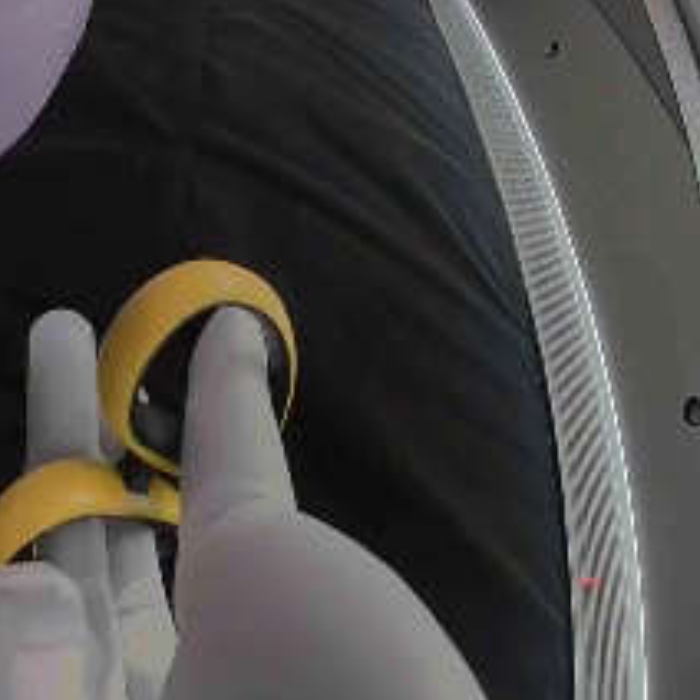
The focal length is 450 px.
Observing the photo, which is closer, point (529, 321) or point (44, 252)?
point (44, 252)

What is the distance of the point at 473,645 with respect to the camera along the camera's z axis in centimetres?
94.4

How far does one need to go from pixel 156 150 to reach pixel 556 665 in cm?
148.1

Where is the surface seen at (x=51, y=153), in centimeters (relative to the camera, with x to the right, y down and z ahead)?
(-52.1, -33.6, 70.4)

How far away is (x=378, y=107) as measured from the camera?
5.079ft

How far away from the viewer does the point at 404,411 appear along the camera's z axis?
1.044m

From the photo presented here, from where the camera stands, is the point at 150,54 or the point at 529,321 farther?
the point at 529,321

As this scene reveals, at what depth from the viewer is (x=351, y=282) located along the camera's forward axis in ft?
3.553

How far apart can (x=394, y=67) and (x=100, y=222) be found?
1.464 metres

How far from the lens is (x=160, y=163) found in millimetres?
853

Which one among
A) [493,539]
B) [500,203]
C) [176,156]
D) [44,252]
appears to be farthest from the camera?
[500,203]

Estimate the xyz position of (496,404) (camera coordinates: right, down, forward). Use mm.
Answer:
(439, 111, 1331)

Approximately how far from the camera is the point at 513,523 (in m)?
1.197

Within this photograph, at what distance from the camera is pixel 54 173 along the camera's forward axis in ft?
2.270

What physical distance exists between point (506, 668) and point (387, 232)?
37.84 inches

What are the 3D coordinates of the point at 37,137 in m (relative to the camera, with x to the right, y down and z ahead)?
(-0.549, -0.371, 0.700)

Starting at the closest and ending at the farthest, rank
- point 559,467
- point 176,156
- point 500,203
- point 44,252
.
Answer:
point 44,252 < point 176,156 < point 559,467 < point 500,203

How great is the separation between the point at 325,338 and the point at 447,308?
503 millimetres

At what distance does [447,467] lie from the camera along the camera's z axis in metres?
1.082

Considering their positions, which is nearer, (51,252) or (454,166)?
(51,252)

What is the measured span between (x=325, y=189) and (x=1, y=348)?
2.716 ft

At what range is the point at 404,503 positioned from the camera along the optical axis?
0.944 m

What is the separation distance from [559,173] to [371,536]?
1469 mm
